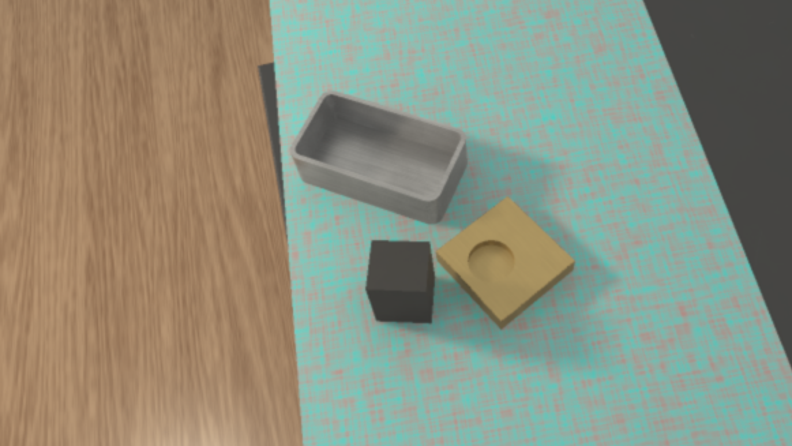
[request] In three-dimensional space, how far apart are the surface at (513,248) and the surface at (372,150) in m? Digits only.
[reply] 0.14
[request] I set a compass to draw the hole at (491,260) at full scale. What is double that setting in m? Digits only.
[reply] 0.03
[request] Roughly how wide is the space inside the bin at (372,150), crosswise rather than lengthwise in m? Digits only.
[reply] 0.06
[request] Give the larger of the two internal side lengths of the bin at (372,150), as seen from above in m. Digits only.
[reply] 0.11
